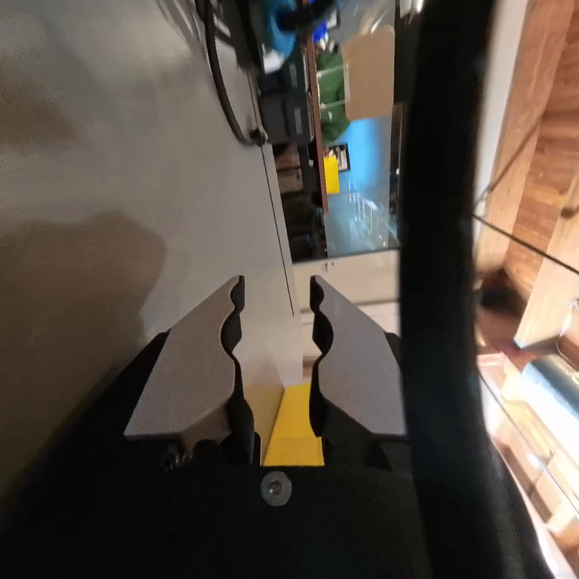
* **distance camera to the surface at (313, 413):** 0.077 m
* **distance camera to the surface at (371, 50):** 1.371 m
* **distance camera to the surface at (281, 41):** 0.107 m
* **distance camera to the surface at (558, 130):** 3.082 m
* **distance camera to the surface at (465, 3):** 0.040 m
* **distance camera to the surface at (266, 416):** 0.272 m
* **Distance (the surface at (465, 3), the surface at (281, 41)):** 0.091 m
